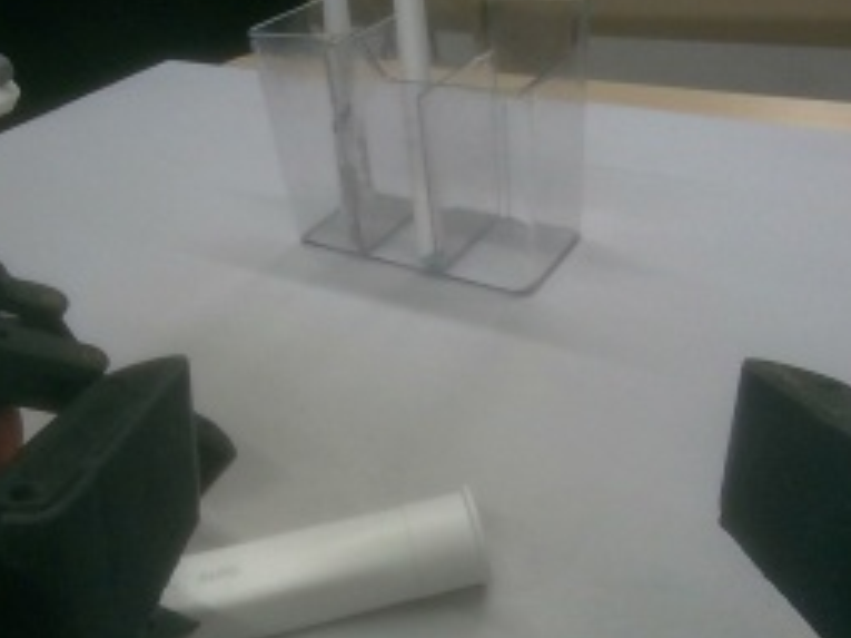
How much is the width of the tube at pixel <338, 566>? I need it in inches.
~1.0 inches.
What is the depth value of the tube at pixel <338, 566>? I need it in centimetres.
~18.1 centimetres.
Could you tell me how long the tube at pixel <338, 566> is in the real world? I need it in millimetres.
~79 millimetres.
